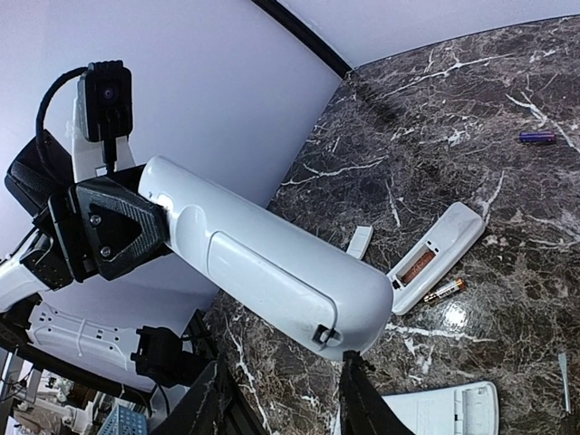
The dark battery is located 342 mm from the end effector's fingertips.
